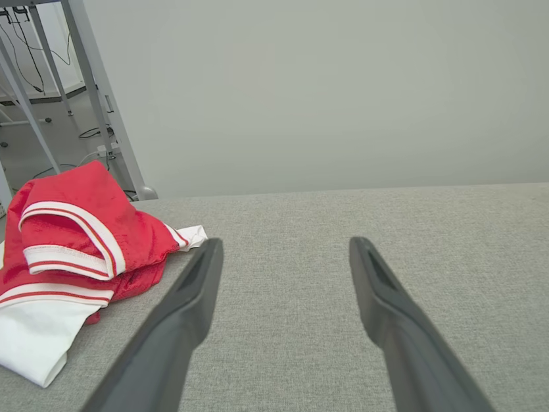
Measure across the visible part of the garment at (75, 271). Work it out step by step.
Real span ≈ 18.1 cm
Edges: (13, 370), (124, 194)
Span in pixels = sqrt((124 - 13)^2 + (370 - 194)^2) = 208 px
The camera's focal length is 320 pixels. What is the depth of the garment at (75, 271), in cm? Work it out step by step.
Depth = focal length * real span / span in pixels = 320 * 18.1 / 208 = 27.8 cm
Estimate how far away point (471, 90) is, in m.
0.553
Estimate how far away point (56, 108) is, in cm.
238.9
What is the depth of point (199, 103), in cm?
62.6
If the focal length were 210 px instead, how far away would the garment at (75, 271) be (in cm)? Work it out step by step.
Depth = focal length * real span / span in pixels = 210 * 18.1 / 208 = 18.3 cm
